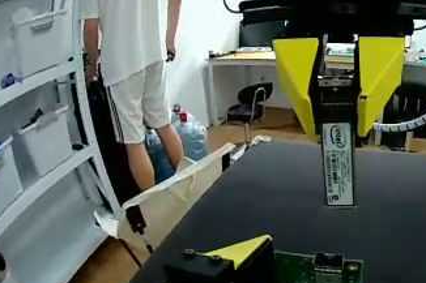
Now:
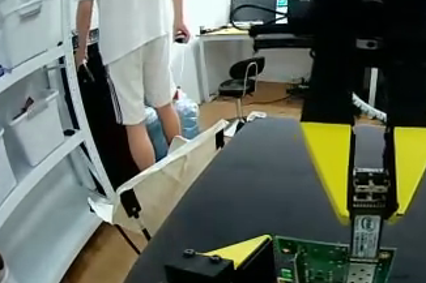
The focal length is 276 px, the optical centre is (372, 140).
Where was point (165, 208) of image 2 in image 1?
[169, 224]
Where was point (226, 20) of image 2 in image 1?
[235, 45]
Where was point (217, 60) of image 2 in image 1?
[226, 85]
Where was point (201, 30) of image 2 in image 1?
[210, 54]
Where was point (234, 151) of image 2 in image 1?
[237, 172]
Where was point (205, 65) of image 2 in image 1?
[214, 89]
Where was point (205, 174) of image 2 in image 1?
[209, 192]
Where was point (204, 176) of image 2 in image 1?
[208, 195]
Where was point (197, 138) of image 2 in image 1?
[204, 160]
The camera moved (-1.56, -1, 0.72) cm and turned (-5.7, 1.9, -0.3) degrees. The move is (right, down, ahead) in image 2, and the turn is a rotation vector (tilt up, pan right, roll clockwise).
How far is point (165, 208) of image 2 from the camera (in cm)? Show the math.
In image 1: (169, 224)
Lens distortion: too large to triangulate
Depth ≈ 60.7 cm
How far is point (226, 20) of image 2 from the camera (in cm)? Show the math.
In image 1: (235, 45)
Lens distortion: too large to triangulate
Depth ≈ 257.8 cm
